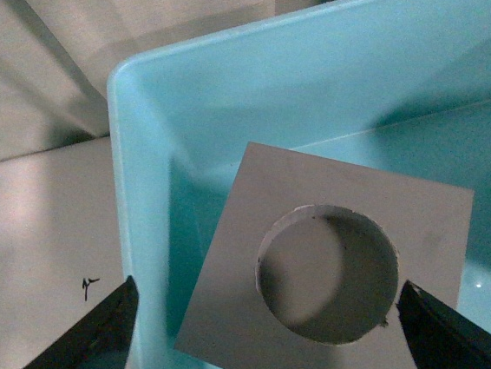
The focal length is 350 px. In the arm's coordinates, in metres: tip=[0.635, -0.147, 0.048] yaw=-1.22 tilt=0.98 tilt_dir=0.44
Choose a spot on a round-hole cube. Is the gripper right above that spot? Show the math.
Round-hole cube: at (325, 286)
Where the gripper would land: (262, 303)
Offset right in the image ≈ 0.024 m
Offset up in the image ≈ 0.006 m
Image right, in the arm's axes = (cos(yaw), sin(yaw)) = (cos(-1.22), sin(-1.22)) = (0.344, -0.939)
Image up, in the arm's axes = (-sin(yaw), cos(yaw)) = (0.939, 0.344)
Move = offset right × image right + offset up × image up = 0.024 × (0.344, -0.939) + 0.006 × (0.939, 0.344) = (0.014, -0.020) m
New position = tip + move = (0.635, -0.147) + (0.014, -0.020) = (0.649, -0.167) m
Length of the move = √(0.014² + (-0.020)²) = 0.024 m
Lined up (within 0.02 m)? 0.024 ≥ 0.02, so no
